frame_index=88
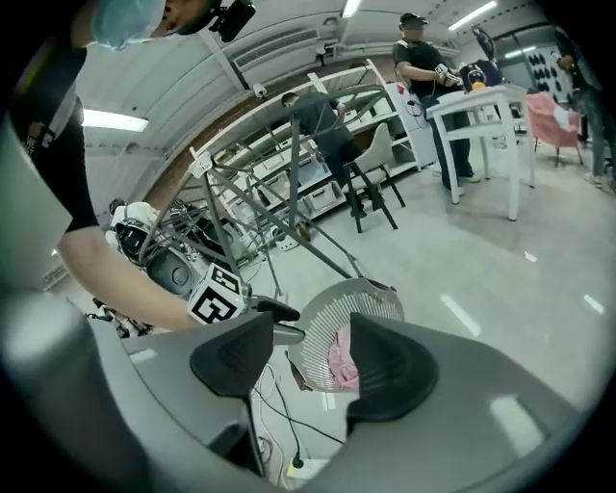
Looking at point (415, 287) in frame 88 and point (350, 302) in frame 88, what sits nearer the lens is point (350, 302) in frame 88.
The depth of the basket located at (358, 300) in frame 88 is 0.513 m.
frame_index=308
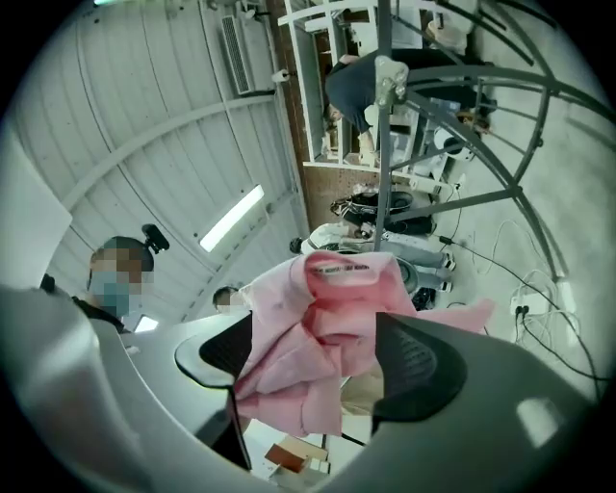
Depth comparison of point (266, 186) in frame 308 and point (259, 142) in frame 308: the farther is point (266, 186) in frame 308.
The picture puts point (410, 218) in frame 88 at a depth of 1.102 m.
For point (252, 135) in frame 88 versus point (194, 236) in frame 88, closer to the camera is point (194, 236) in frame 88.
